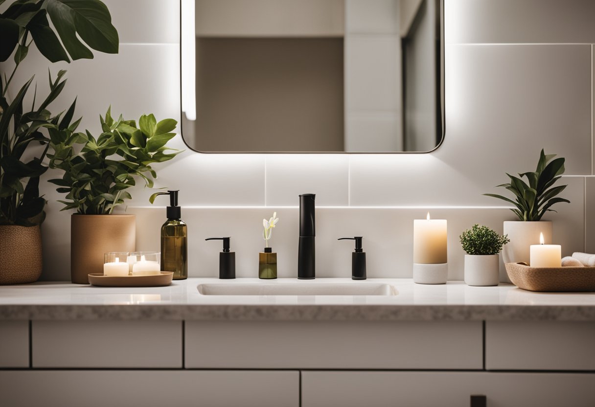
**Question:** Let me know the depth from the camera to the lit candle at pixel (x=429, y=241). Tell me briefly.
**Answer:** Estimated at 1.55 m.

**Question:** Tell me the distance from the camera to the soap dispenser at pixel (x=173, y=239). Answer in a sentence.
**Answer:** The depth is 1.59 m.

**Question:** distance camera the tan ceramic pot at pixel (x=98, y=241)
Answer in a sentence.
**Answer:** It's 1.56 m away.

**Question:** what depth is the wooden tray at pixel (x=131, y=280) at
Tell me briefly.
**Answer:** About 1.47 m.

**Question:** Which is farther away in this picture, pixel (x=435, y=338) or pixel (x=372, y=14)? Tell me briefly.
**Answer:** Farther: pixel (x=372, y=14)

